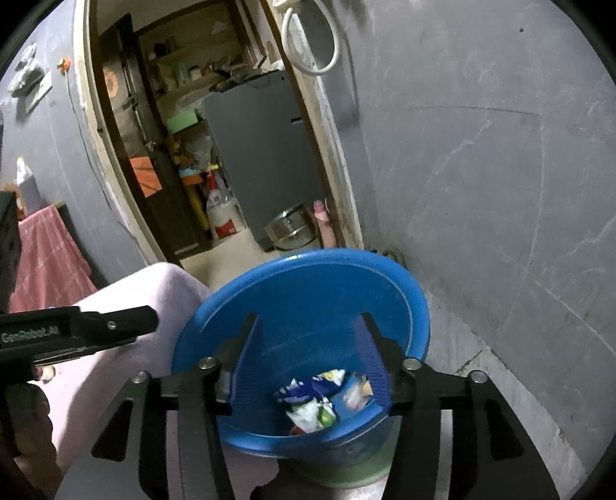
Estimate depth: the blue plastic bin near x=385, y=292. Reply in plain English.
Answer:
I'd estimate 25.4 cm.
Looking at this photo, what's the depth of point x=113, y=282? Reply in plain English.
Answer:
67.2 cm.
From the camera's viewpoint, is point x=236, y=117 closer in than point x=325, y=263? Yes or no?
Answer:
No
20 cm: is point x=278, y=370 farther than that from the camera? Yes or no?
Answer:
Yes
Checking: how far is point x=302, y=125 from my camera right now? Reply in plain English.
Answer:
Approximately 101.0 cm.
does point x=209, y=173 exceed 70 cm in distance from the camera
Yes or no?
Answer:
Yes
